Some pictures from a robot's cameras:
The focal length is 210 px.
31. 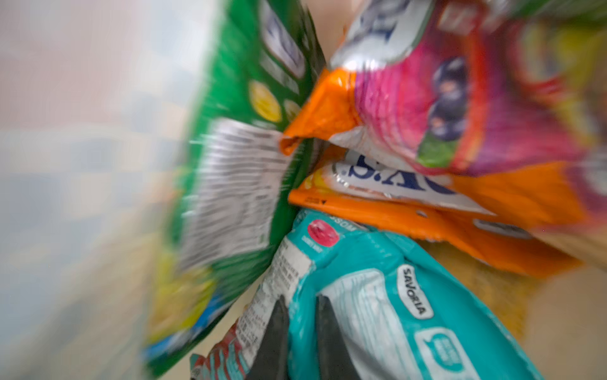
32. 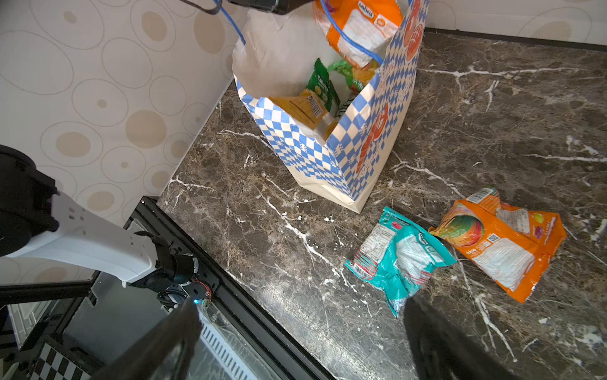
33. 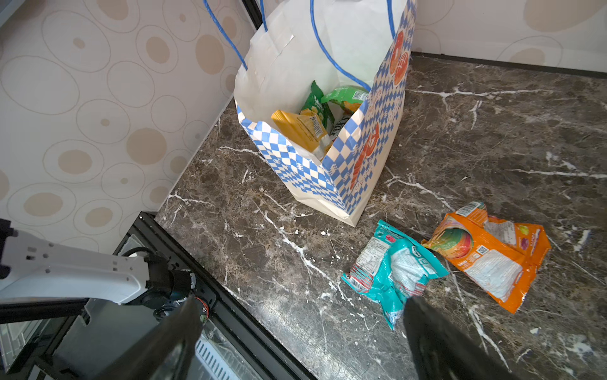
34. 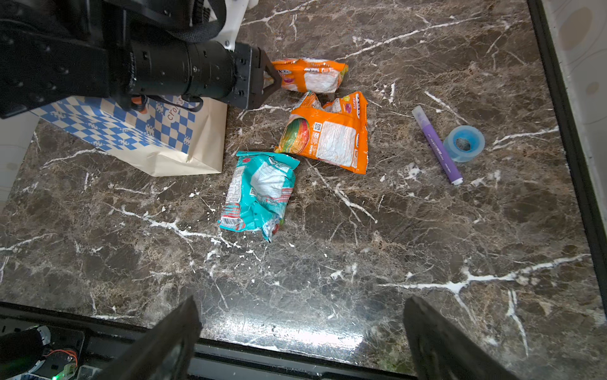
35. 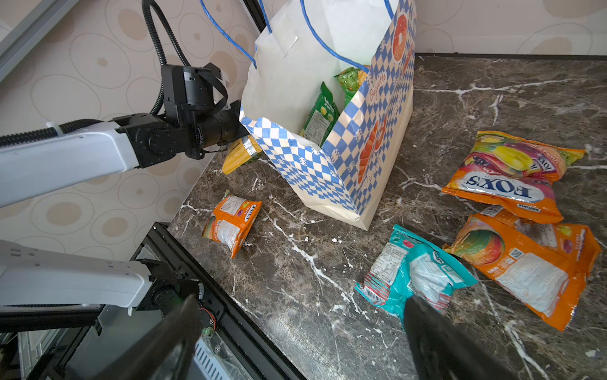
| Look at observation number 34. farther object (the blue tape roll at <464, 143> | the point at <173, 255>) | The point at <173, 255> |
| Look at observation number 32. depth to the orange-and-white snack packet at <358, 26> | 10 inches |
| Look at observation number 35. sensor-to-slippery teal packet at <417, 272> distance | 13 inches |
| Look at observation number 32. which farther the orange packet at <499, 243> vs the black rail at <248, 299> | The black rail |
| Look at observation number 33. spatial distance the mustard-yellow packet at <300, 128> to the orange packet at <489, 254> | 13 inches |
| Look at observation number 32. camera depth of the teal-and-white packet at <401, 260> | 14 inches |
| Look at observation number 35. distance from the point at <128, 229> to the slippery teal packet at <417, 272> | 30 inches |
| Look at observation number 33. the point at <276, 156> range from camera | 11 inches |
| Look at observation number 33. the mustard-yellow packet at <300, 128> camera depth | 13 inches |
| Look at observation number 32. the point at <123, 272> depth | 14 inches |
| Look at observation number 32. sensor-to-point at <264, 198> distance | 21 inches |
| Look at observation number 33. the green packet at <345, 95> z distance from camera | 18 inches |
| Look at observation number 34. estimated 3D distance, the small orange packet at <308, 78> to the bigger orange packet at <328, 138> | 4 inches |
